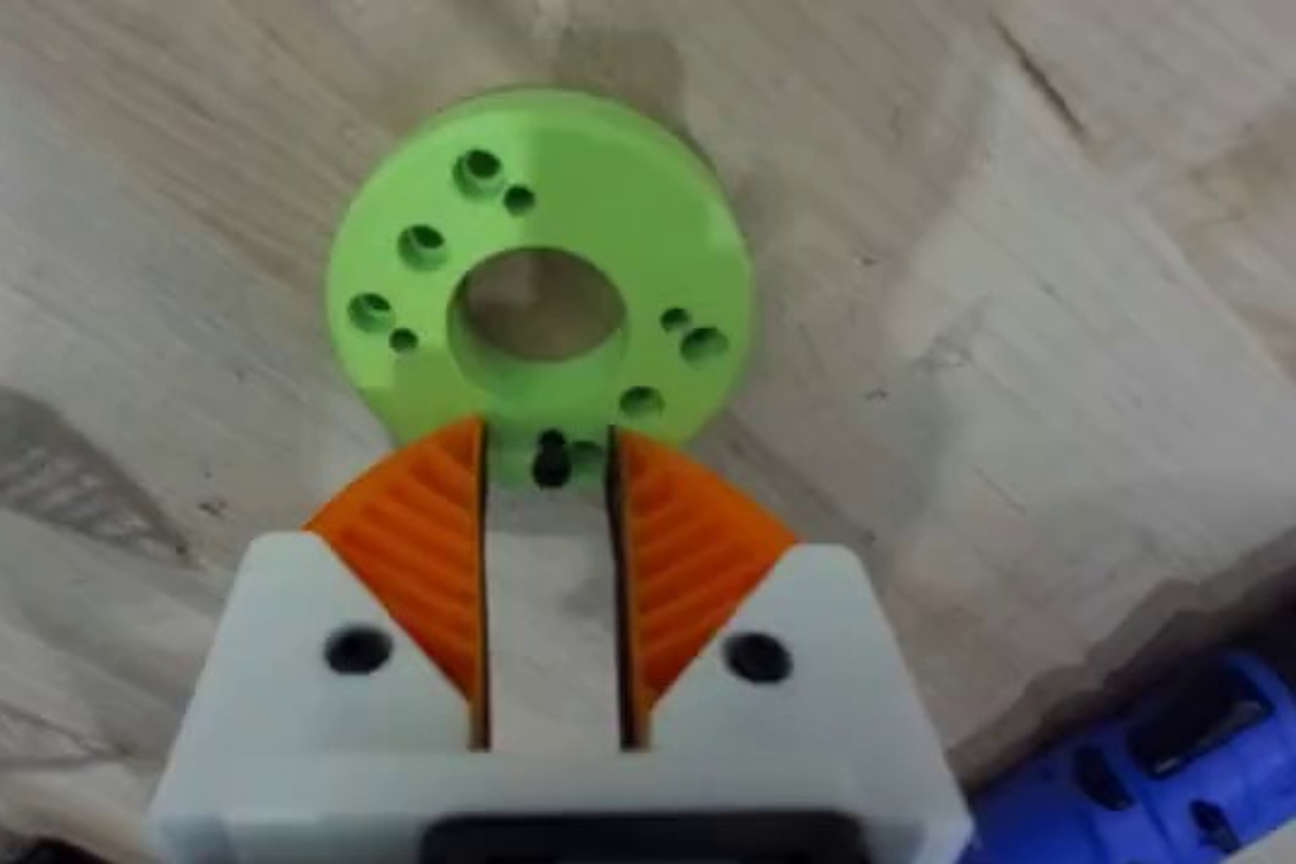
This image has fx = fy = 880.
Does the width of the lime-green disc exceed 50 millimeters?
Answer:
Yes.
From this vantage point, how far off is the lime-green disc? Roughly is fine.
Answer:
162 millimeters.
